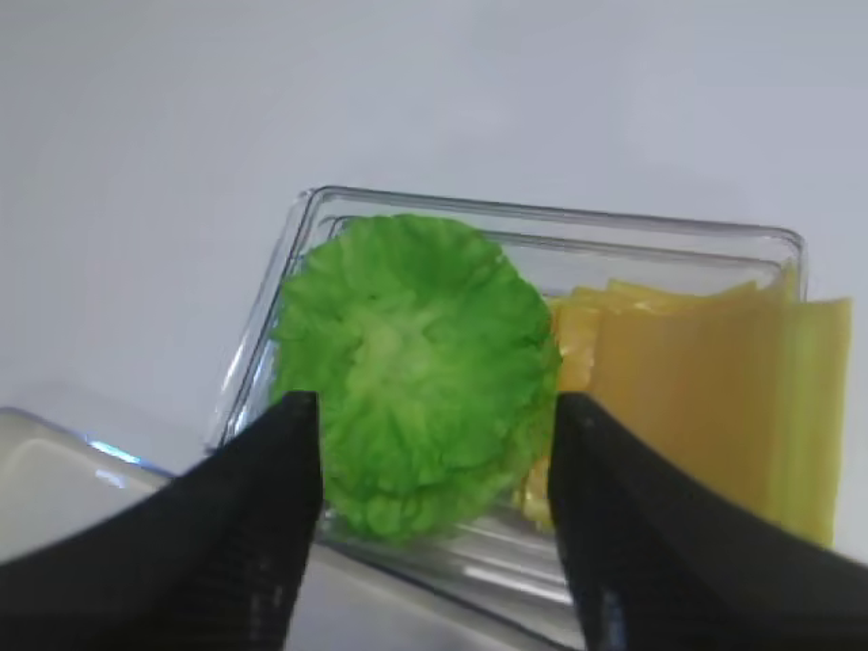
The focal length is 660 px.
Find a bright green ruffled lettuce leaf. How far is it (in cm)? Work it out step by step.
Position in the image: (417, 332)
Endpoints: (345, 230), (490, 503)
Apparent size = √((490 − 345)² + (503 − 230)²) = 309 px
Real size ≈ 12.6 cm
Depth = focal length × real size ÷ apparent size = 660 × 12.6 ÷ 309 = 26.9 cm
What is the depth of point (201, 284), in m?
0.36
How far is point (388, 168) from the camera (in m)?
0.36
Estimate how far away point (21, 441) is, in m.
0.35
